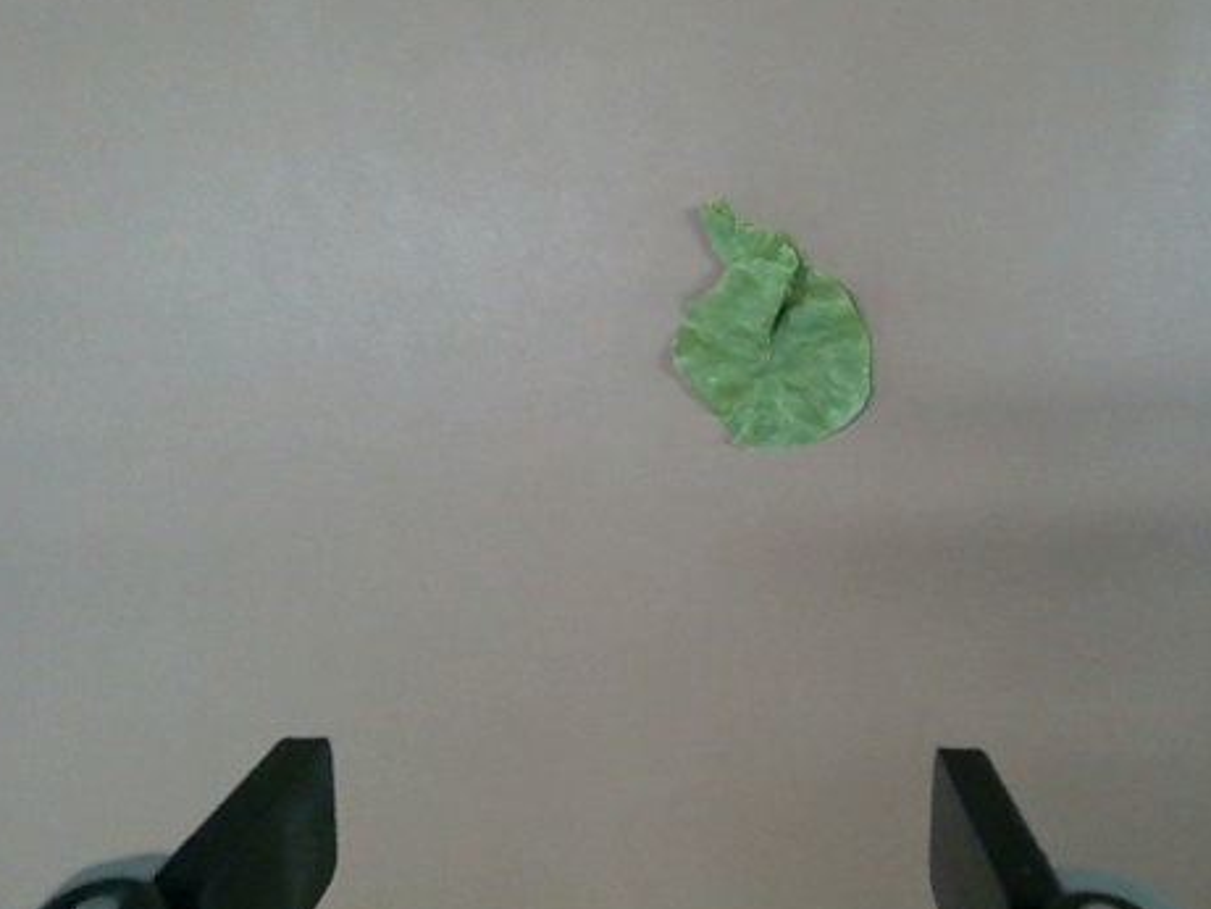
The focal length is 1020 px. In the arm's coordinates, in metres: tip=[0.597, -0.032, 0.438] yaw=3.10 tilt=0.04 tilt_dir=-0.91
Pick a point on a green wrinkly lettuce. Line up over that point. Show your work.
Green wrinkly lettuce: at (770, 348)
Spot straight below the gripper: (703, 477)
Gap right in the picture ≈ 0.040 m
Gap up in the picture ≈ 0.076 m
Picture right, in the arm's axes = (cos(yaw), sin(yaw)) = (cos(3.10), sin(3.10)) = (-0.999, 0.042)
Picture up, in the arm's axes = (-sin(yaw), cos(yaw)) = (-0.042, -0.999)
Move = gap right · picture right + gap up · picture up = 0.040 · (-0.999, 0.042) + 0.076 · (-0.042, -0.999) = (-0.043, -0.074) m
Target = tip + move = (0.597, -0.032) + (-0.043, -0.074) = (0.554, -0.106) m
Distance to move = √((-0.043)² + (-0.074)²) = 0.086 m
Lined up to begin with (within 0.02 m)? 0.086 ≥ 0.02, so no
